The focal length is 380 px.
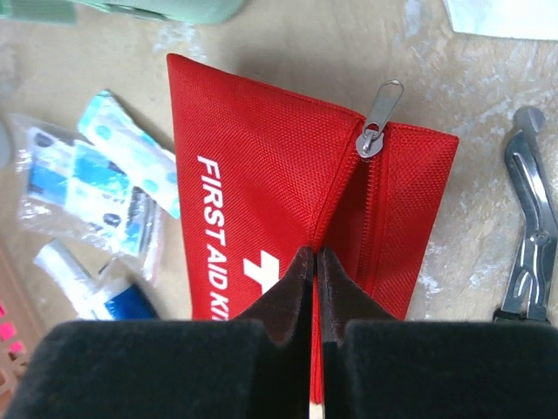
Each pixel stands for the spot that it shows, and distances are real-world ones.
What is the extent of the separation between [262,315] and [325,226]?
0.208 feet

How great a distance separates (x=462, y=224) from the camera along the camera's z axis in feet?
0.571

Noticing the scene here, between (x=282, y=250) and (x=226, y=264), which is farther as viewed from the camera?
(x=226, y=264)

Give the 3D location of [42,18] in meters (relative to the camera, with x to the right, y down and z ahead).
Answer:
(-0.141, -0.114, 0.244)

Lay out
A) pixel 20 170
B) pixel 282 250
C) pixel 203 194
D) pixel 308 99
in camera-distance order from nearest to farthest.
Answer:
pixel 308 99 < pixel 282 250 < pixel 203 194 < pixel 20 170

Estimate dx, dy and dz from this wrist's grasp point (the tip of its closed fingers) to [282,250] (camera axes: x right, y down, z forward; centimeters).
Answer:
(-1.3, 0.1, 2.3)

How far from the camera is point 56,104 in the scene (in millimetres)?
270

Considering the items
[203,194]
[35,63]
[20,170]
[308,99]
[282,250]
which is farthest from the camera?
[20,170]

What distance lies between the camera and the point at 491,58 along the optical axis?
0.148 meters

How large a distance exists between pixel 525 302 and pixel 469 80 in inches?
4.25

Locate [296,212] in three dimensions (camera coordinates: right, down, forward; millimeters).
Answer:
(7, 1, 151)

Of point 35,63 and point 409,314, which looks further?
point 35,63

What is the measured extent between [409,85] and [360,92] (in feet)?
0.075

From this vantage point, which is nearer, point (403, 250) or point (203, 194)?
point (403, 250)

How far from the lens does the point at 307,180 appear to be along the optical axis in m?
0.143

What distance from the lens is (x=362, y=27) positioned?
0.549 feet

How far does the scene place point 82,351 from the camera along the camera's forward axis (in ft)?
0.114

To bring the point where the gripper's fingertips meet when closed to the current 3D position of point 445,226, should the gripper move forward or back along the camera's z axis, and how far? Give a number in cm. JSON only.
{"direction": "forward", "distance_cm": 3.0}

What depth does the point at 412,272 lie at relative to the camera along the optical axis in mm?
156

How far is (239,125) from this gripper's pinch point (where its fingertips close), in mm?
62

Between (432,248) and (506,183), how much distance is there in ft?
0.154

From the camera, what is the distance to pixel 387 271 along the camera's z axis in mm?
151

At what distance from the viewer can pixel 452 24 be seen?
150 mm

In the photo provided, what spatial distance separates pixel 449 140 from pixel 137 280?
0.244 meters

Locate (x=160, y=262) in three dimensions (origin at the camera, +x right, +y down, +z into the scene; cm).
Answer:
(-8.2, 3.7, 27.5)

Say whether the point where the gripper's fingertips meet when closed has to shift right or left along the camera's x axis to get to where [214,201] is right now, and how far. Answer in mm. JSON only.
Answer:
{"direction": "left", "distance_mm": 46}

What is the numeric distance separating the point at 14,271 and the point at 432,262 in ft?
1.175
